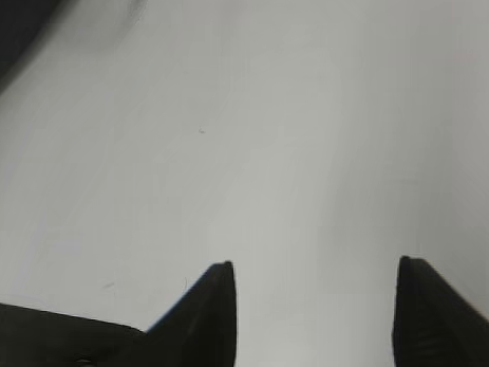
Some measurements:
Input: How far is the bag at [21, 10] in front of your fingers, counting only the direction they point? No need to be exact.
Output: 30 centimeters.
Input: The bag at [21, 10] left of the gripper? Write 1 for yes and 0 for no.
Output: 1
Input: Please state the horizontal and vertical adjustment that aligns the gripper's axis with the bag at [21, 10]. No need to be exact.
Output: Left: 20 centimeters; up: 4 centimeters.
